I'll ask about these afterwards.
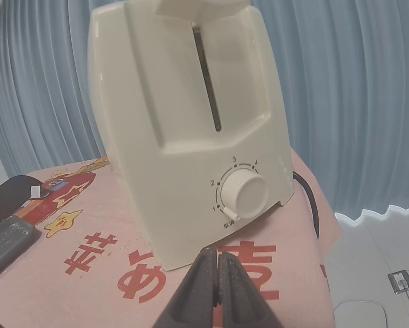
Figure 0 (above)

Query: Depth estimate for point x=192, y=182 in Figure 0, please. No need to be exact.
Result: About 95 mm.
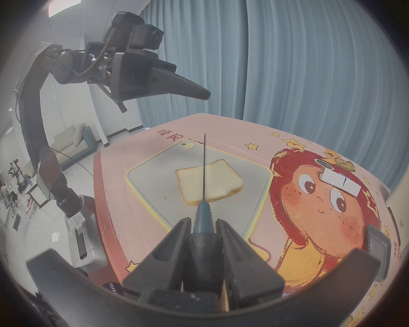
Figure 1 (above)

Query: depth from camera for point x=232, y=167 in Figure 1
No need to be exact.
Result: Roughly 215 mm.
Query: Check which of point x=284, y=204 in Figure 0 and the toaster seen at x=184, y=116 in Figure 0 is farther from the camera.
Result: Point x=284, y=204 in Figure 0 is the more distant one.
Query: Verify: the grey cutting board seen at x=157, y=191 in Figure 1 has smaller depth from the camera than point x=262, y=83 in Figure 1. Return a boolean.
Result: true
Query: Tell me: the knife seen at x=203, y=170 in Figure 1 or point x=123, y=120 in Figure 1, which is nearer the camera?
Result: The knife seen at x=203, y=170 in Figure 1 is in front.
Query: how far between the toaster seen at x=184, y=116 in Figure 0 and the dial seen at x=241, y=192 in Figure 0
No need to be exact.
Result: Around 52 mm.
